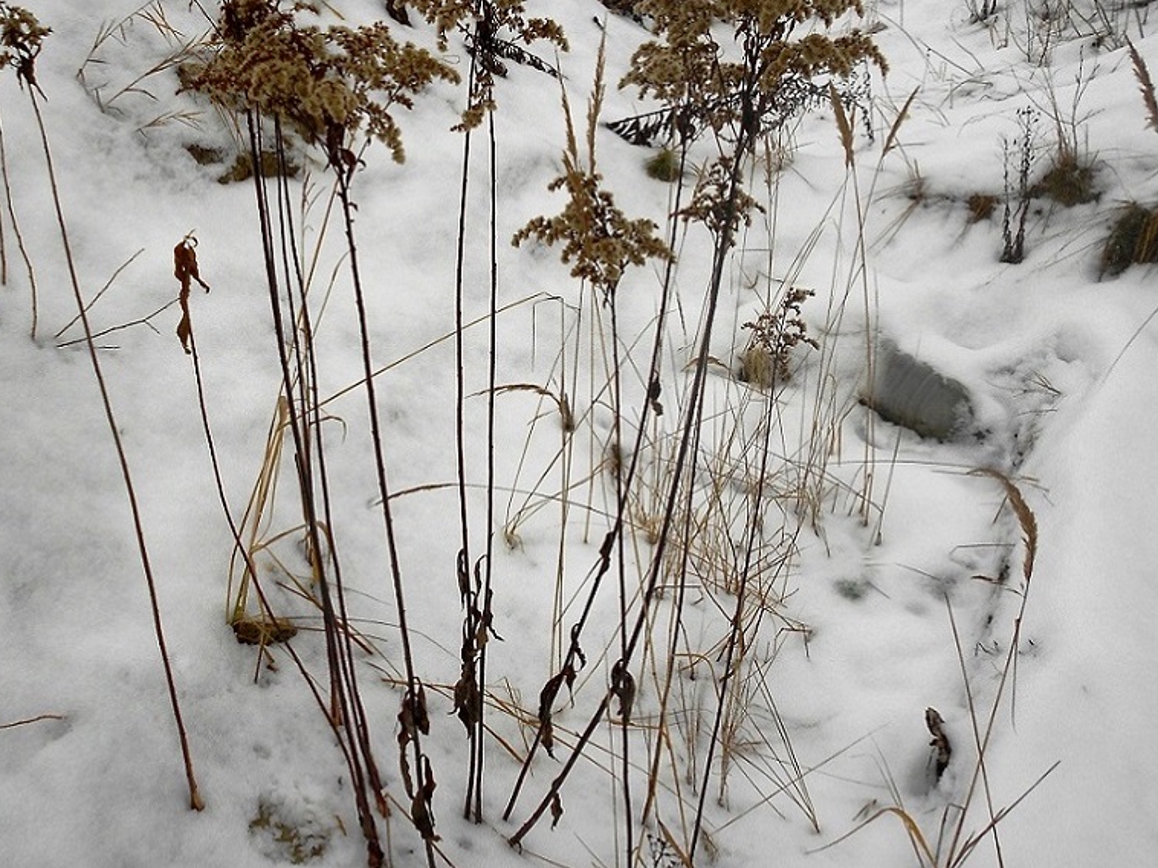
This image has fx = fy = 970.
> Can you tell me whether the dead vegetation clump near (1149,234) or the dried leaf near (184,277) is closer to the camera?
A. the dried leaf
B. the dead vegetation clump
A
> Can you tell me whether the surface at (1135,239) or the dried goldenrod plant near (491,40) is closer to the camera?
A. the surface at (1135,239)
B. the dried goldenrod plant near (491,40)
B
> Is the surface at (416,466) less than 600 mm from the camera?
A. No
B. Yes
A
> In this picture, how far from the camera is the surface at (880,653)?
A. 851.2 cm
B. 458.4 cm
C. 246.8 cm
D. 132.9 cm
D
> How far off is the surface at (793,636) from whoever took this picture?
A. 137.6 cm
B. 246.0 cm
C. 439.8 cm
A
